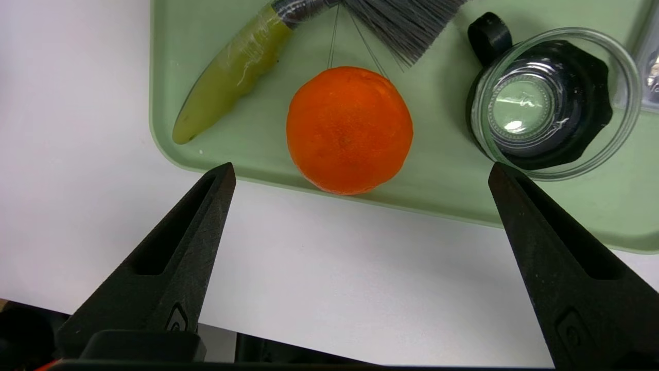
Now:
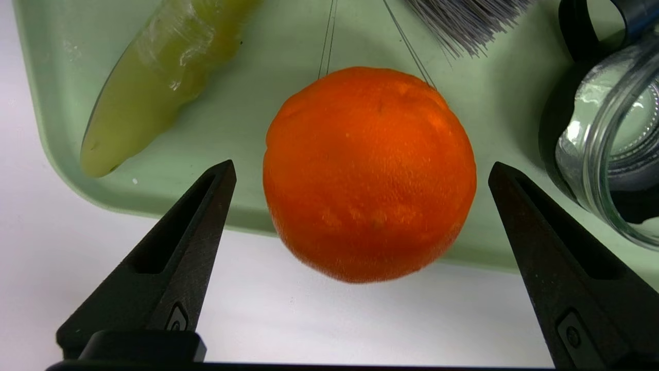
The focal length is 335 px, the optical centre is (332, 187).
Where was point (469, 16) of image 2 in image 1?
[407, 39]
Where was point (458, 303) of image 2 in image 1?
[426, 250]
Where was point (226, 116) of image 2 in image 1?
[265, 107]
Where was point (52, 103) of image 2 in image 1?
[158, 98]
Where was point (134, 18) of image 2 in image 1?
[215, 47]
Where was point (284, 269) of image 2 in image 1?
[298, 220]
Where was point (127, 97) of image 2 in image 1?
[210, 88]
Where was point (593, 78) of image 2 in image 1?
[483, 73]
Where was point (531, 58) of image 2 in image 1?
[460, 69]
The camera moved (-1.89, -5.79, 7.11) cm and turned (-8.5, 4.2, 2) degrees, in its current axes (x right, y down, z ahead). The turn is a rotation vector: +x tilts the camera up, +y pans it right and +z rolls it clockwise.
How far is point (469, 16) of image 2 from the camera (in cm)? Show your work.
Match in image 1: (407, 39)
Lens distortion: small
Corrected for the turn = (407, 39) rotated by (8.5, -4.2, -2) degrees = (380, -25)
Parallax in x = 380 - 469 = -89 px
Pixels from centre = 380 - 332 = 48 px
Depth = (focal length * move right - pixels from centre * move ahead) / parallax = (335 * (-1.89) - 48 * 7.11) / (-89) = (-633.15 - 341.28) / (-89) = -974.43 / (-89) = 10.9 cm
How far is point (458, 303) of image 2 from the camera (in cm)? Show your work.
Match in image 1: (426, 250)
Lens distortion: small
Corrected for the turn = (426, 250) rotated by (8.5, -4.2, -2) degrees = (400, 196)
Parallax in y = 196 - 303 = -107 px
Pixels from centre = 196 - 187 = 9 px
Depth = (focal length * move down - pixels from centre * move ahead) / parallax = (335 * (-5.79) - 9 * 7.11) / (-107) = (-1939.65 - 63.99) / (-107) = -2003.64 / (-107) = 18.7 cm
